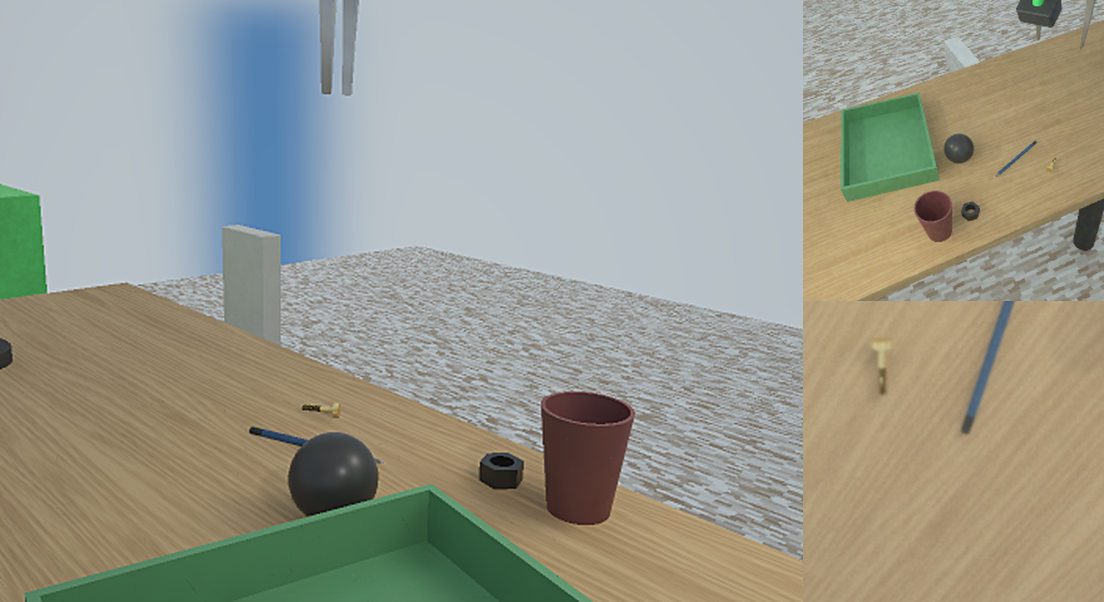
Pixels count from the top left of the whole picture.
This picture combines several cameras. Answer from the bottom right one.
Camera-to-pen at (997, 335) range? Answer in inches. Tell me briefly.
About 15.6 in.
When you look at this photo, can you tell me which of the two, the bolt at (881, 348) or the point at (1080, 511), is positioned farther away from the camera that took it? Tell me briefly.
It's the point at (1080, 511).
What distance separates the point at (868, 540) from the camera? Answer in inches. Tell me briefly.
About 17.9 in.
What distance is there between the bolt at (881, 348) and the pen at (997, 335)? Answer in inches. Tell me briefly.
3.0 in or so.
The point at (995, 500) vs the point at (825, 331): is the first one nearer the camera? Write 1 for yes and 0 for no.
0
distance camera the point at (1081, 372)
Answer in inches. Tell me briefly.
That's 16.5 in.
